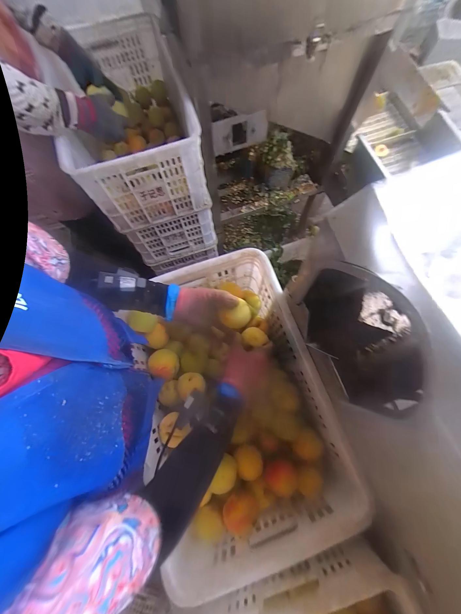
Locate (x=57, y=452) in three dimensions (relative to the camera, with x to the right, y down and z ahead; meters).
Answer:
(-0.137, 0.115, 0.190)

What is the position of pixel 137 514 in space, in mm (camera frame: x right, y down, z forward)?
(-100, 224, 259)

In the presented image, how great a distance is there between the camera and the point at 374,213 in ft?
0.651

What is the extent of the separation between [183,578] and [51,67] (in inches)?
48.54

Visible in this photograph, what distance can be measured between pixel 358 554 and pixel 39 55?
1.382 metres

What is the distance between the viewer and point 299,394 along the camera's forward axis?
1.709 ft

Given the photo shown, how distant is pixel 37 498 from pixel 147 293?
303mm

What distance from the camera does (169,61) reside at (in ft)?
2.172

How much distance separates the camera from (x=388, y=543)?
0.379 meters

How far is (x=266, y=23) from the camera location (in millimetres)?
461

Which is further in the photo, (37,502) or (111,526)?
(111,526)

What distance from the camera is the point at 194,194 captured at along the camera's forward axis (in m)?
0.774

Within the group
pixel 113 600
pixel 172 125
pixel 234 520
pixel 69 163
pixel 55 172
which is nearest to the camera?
pixel 113 600

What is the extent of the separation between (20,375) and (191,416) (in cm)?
29.3

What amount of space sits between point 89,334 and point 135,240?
0.766m

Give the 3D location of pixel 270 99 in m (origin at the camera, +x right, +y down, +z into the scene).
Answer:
(0.131, -0.673, 0.779)

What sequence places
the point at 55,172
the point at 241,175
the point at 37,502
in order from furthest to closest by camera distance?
1. the point at 241,175
2. the point at 55,172
3. the point at 37,502

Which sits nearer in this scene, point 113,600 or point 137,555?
point 113,600

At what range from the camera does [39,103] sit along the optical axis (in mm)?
527

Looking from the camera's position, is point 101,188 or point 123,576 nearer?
point 123,576

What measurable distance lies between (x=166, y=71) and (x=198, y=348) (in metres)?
0.822

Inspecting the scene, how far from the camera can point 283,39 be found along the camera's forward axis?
0.498m

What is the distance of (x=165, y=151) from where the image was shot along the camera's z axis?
23.38 inches
